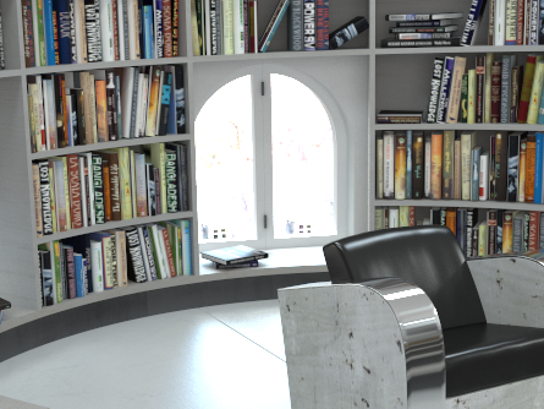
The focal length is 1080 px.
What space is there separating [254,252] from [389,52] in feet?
4.08

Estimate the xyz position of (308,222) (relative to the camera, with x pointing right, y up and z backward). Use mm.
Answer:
(1103, -550, -33321)

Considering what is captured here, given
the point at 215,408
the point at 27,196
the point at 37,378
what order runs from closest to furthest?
the point at 215,408 < the point at 37,378 < the point at 27,196

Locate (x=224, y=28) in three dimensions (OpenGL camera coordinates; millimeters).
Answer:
(-242, 877, -5468)

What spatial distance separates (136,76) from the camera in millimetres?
5255

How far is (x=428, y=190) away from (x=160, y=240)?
1402 mm

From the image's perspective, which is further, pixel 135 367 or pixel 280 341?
pixel 280 341

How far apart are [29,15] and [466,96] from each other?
2.19 metres

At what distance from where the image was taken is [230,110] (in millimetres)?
32170

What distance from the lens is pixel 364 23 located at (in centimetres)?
557

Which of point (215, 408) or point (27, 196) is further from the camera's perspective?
point (27, 196)

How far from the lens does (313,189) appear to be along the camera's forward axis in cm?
3325

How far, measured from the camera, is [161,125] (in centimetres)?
537

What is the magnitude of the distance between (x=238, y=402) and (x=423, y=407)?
1.10 m

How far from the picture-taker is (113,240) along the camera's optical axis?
5306 mm

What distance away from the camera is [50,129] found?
495 centimetres

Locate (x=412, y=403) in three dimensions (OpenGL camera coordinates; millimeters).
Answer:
(423, -602, -3302)

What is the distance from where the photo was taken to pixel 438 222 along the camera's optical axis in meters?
5.70

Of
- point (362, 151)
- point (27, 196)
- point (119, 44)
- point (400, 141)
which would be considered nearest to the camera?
point (27, 196)

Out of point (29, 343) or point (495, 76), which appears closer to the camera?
point (29, 343)

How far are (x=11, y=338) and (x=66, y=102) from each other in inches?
44.5

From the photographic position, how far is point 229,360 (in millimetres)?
4748

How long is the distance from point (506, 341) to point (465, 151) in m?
2.15
